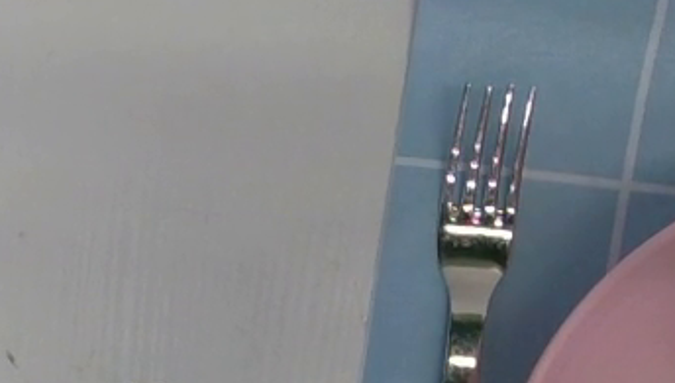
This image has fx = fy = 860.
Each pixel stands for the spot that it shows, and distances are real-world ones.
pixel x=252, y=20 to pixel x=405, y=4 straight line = 2.1 inches
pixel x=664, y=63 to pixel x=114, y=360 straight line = 8.1 inches
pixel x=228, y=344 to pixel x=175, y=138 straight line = 3.0 inches
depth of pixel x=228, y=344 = 11.9 inches
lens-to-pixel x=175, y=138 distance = 12.2 inches
